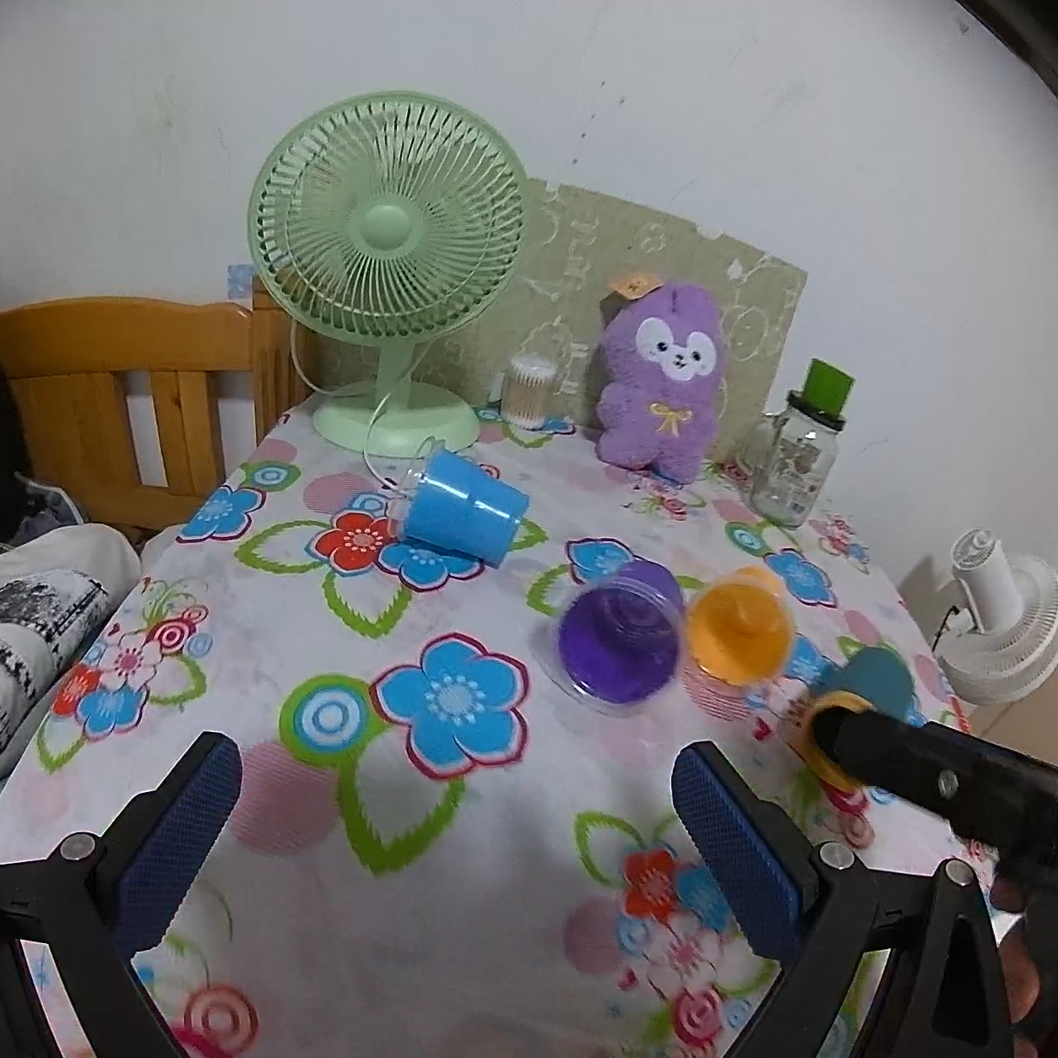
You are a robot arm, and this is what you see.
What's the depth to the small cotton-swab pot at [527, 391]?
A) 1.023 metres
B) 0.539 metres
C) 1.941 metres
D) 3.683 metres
B
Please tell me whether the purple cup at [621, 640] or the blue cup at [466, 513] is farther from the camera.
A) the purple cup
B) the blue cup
B
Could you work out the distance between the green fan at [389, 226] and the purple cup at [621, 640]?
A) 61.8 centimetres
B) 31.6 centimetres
B
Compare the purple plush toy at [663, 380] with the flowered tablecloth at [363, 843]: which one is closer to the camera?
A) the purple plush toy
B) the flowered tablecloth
B
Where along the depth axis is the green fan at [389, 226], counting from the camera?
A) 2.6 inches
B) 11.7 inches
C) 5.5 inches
B
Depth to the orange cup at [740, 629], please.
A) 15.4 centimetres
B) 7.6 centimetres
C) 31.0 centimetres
C
